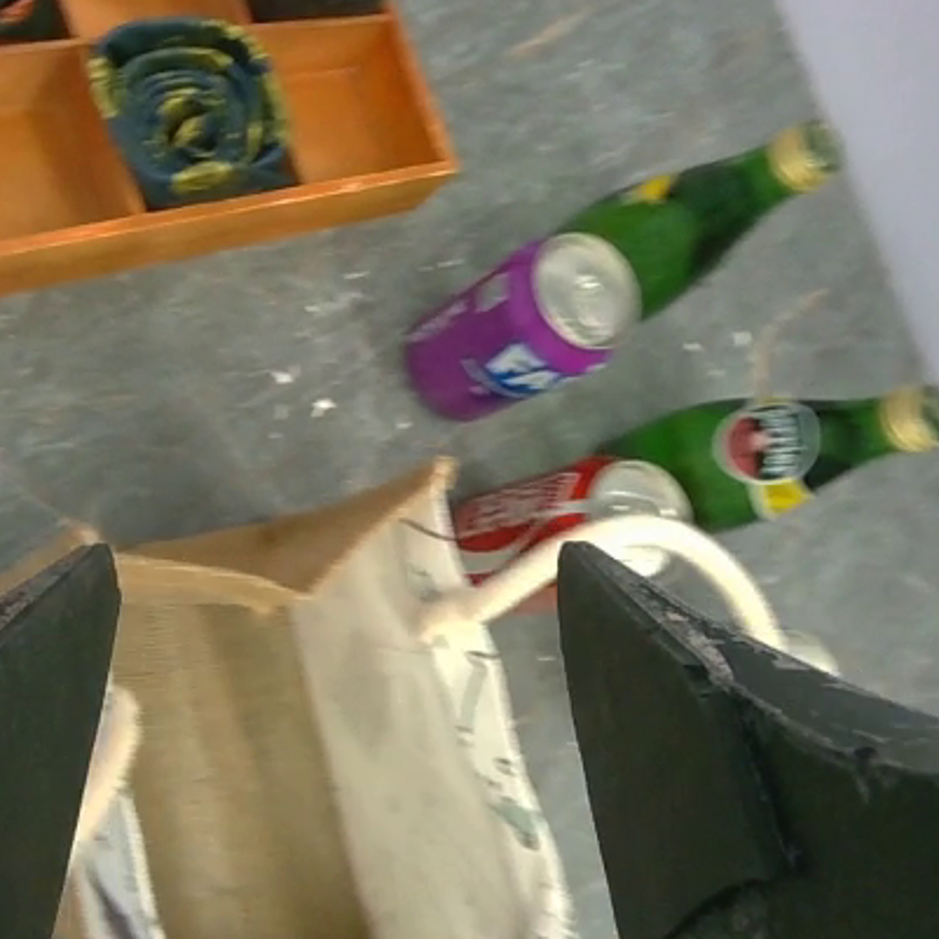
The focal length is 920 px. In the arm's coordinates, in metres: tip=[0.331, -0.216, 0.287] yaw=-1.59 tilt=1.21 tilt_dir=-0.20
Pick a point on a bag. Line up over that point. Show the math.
Bag: at (340, 823)
Going straight down, the gripper lands at: (73, 658)
Error right in the image ≈ 0.124 m
Error up in the image ≈ -0.072 m
Image right, in the arm's axes = (cos(yaw), sin(yaw)) = (cos(-1.59), sin(-1.59)) = (-0.019, -1.000)
Image up, in the arm's axes = (-sin(yaw), cos(yaw)) = (1.000, -0.019)
Move = error right * image right + error up * image up = 0.124 * (-0.019, -1.000) + (-0.072) * (1.000, -0.019) = (-0.074, -0.123) m
Target = tip + move = (0.331, -0.216) + (-0.074, -0.123) = (0.257, -0.339) m
Distance to move = sqrt((-0.074)^2 + (-0.123)^2) = 0.144 m
Lined up to begin with (within 0.02 m)? 0.144 >= 0.02, so no
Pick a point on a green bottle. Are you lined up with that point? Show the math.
Green bottle: at (745, 460)
Going straight down, the gripper lands at: (73, 658)
Error right in the image ≈ 0.281 m
Error up in the image ≈ 0.088 m
Image right, in the arm's axes = (cos(yaw), sin(yaw)) = (cos(-1.59), sin(-1.59)) = (-0.019, -1.000)
Image up, in the arm's axes = (-sin(yaw), cos(yaw)) = (1.000, -0.019)
Move = error right * image right + error up * image up = 0.281 * (-0.019, -1.000) + 0.088 * (1.000, -0.019) = (0.083, -0.283) m
Target = tip + move = (0.331, -0.216) + (0.083, -0.283) = (0.414, -0.499) m
Distance to move = sqrt(0.083^2 + (-0.283)^2) = 0.295 m
Lined up (within 0.02 m)? 0.295 >= 0.02, so no
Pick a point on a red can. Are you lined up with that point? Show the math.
Red can: at (511, 518)
Going straight down, the gripper lands at: (73, 658)
Error right in the image ≈ 0.182 m
Error up in the image ≈ 0.063 m
Image right, in the arm's axes = (cos(yaw), sin(yaw)) = (cos(-1.59), sin(-1.59)) = (-0.019, -1.000)
Image up, in the arm's axes = (-sin(yaw), cos(yaw)) = (1.000, -0.019)
Move = error right * image right + error up * image up = 0.182 * (-0.019, -1.000) + 0.063 * (1.000, -0.019) = (0.060, -0.183) m
Target = tip + move = (0.331, -0.216) + (0.060, -0.183) = (0.391, -0.399) m
Distance to move = sqrt(0.060^2 + (-0.183)^2) = 0.193 m
Lined up (within 0.02 m)? 0.193 >= 0.02, so no
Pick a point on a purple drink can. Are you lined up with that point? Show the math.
Purple drink can: at (537, 324)
Going straight down, the gripper lands at: (73, 658)
Error right in the image ≈ 0.166 m
Error up in the image ≈ 0.136 m
Image right, in the arm's axes = (cos(yaw), sin(yaw)) = (cos(-1.59), sin(-1.59)) = (-0.019, -1.000)
Image up, in the arm's axes = (-sin(yaw), cos(yaw)) = (1.000, -0.019)
Move = error right * image right + error up * image up = 0.166 * (-0.019, -1.000) + 0.136 * (1.000, -0.019) = (0.133, -0.169) m
Target = tip + move = (0.331, -0.216) + (0.133, -0.169) = (0.464, -0.385) m
Distance to move = sqrt(0.133^2 + (-0.169)^2) = 0.215 m
Lined up (within 0.02 m)? 0.215 >= 0.02, so no
